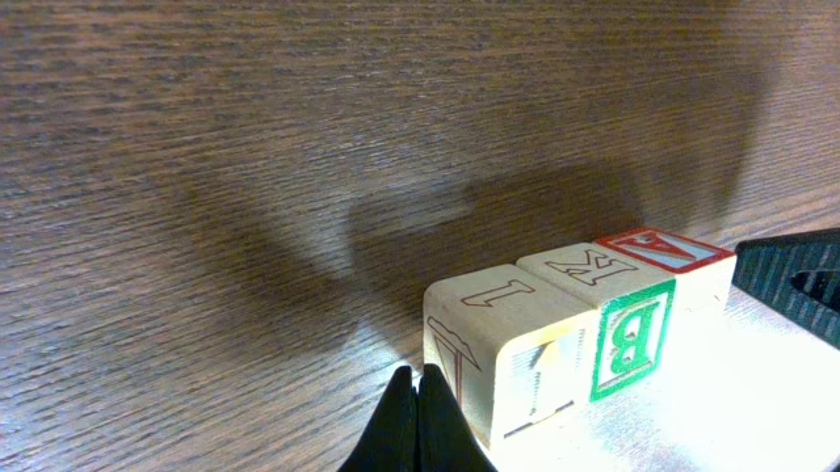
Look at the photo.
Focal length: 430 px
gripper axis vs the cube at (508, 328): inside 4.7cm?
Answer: Yes
